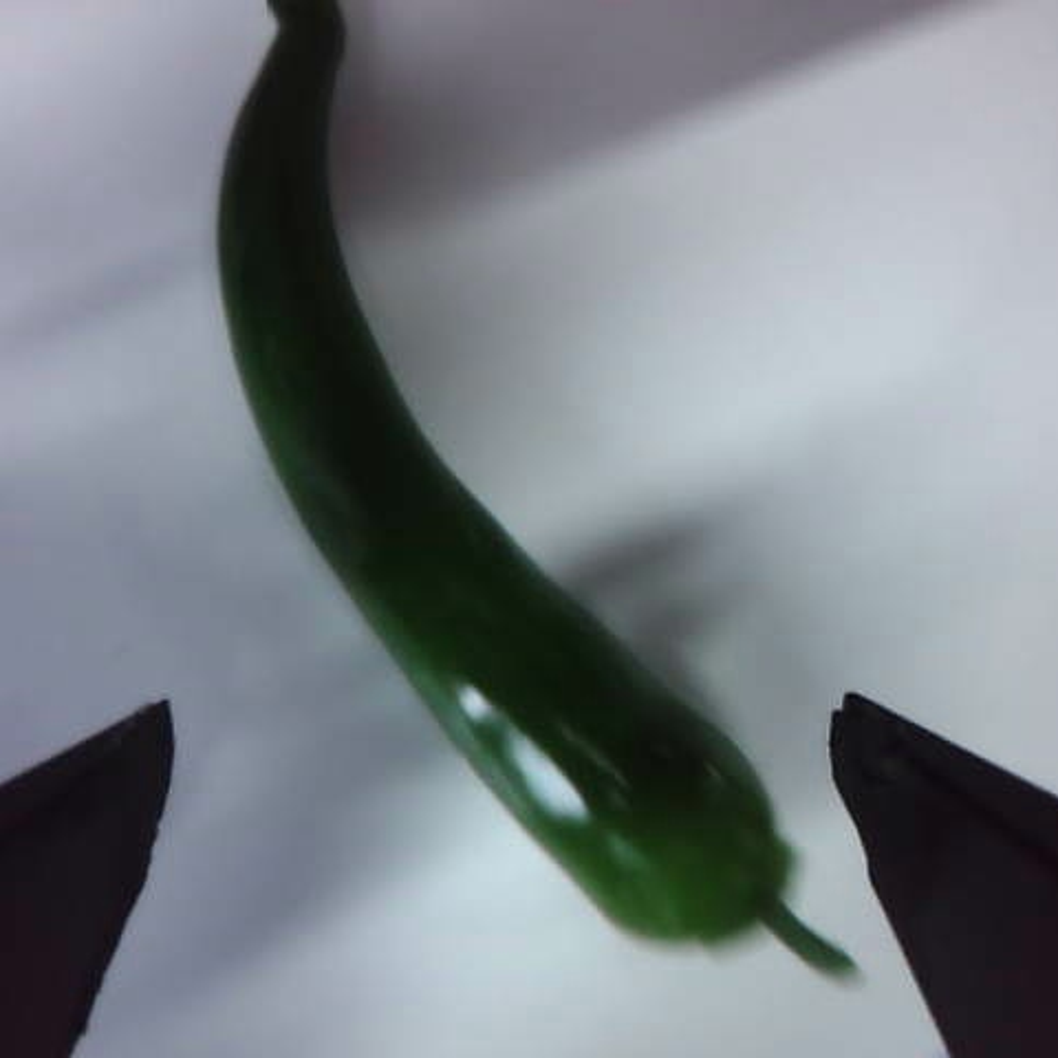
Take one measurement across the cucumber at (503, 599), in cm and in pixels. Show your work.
Physical size ≈ 13.9 cm
Endpoints: (240, 116), (690, 943)
Apparent size = √((690 − 240)² + (943 − 116)²) = 942 px
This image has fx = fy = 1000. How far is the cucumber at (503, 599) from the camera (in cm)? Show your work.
Depth = focal length × physical size ÷ apparent size = 1000 × 13.9 ÷ 942 = 14.8 cm
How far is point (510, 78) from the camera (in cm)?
17.6
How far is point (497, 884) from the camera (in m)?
0.18
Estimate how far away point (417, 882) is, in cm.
17.4
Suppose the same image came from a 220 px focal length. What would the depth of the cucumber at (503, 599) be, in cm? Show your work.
Depth = focal length × physical size ÷ apparent size = 220 × 13.9 ÷ 942 = 3.2 cm
